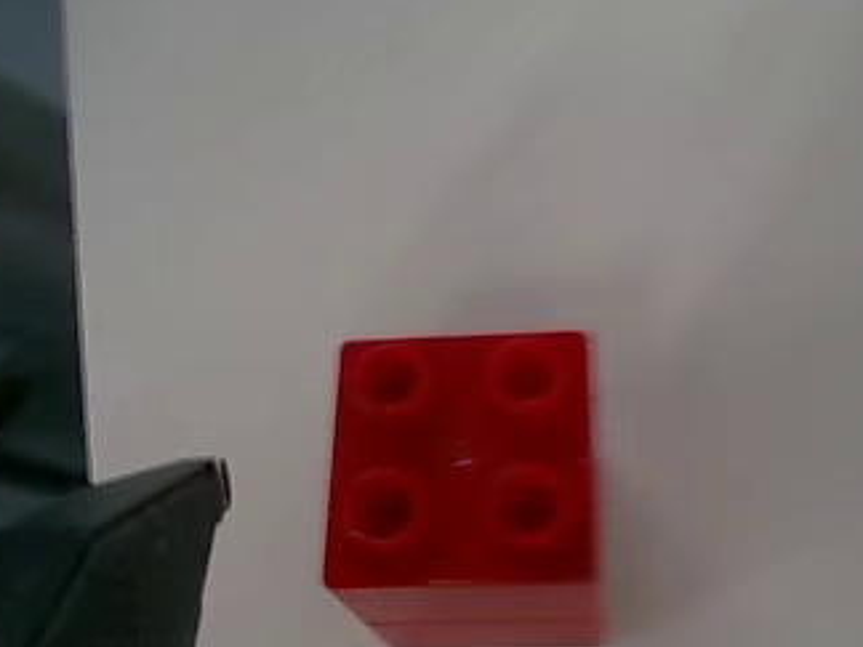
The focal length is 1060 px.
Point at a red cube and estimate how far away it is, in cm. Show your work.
Location: (467, 488)
Endpoints: (328, 496), (597, 487)
Size in pixels = √((597 - 328)² + (496 - 487)²) = 269 px
Physical size ≈ 3.1 cm
Distance from the camera = focal length · physical size / size in pixels = 1060 · 3.1 / 269 = 12.2 cm
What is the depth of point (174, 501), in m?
0.088
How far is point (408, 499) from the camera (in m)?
0.121
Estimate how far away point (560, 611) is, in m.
0.126
